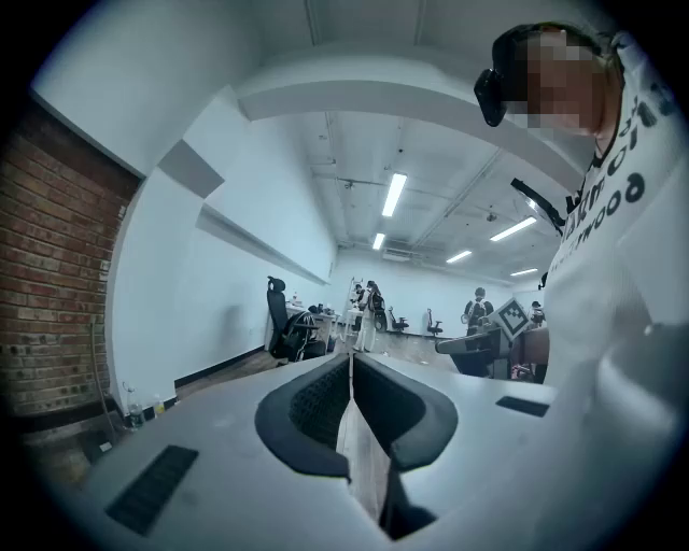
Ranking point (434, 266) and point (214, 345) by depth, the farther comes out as point (434, 266).
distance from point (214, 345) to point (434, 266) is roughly 6.12 m
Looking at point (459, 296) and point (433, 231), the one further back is point (459, 296).
